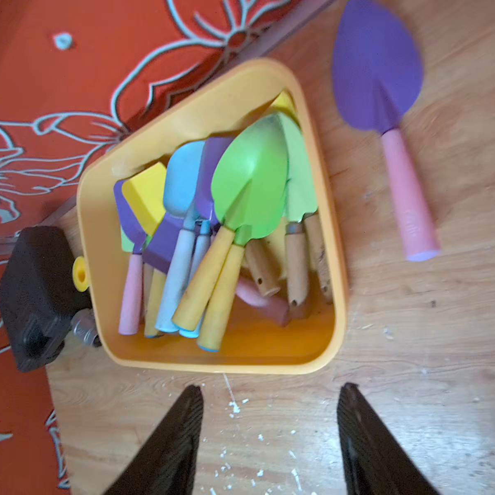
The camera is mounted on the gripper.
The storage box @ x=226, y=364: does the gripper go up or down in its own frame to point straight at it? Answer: down
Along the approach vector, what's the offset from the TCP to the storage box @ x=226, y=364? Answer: 129 millimetres
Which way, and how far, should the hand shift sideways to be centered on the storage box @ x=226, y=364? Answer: left 45 millimetres
